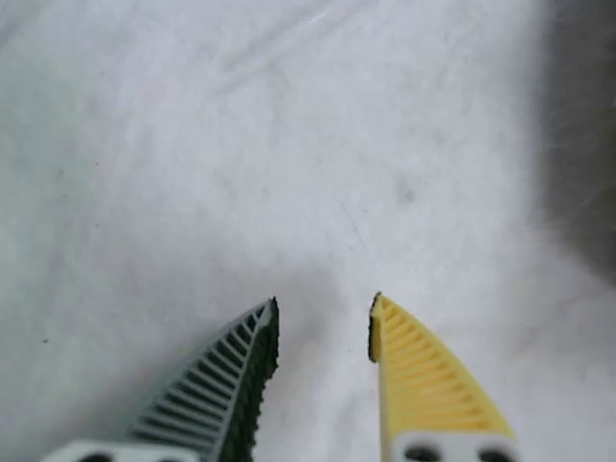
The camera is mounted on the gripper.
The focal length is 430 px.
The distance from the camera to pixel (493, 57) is 164 mm.
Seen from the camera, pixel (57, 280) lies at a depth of 149 mm.
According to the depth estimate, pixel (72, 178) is 154 mm from the camera.
